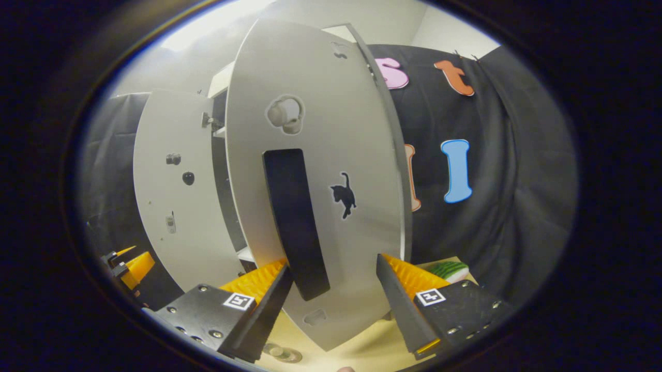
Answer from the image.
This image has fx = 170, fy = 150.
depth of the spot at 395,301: 3.2 inches
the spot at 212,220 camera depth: 14.1 inches
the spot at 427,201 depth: 23.9 inches
